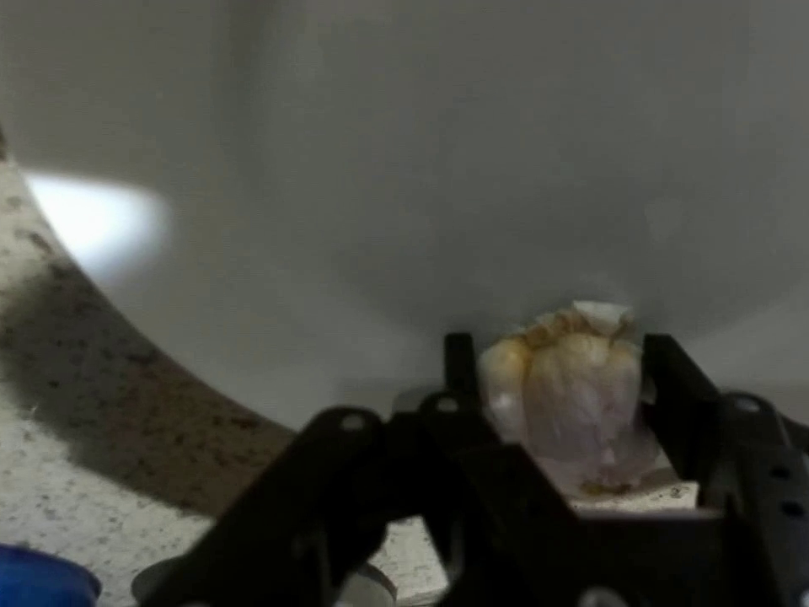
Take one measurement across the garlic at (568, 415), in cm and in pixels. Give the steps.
Physical span ≈ 4.5 cm
Endpoints: (551, 313), (581, 493)
Apparent span = sqrt((581 - 551)^2 + (493 - 313)^2) = 182 px
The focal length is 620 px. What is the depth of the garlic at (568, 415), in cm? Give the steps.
Distance = focal length * physical span / apparent span = 620 * 4.5 / 182 = 15.3 cm
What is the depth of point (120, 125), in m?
0.10
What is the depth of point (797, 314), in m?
0.16
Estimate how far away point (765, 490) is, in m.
0.09
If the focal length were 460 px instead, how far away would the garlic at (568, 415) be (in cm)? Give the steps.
Distance = focal length * physical span / apparent span = 460 * 4.5 / 182 = 11.4 cm
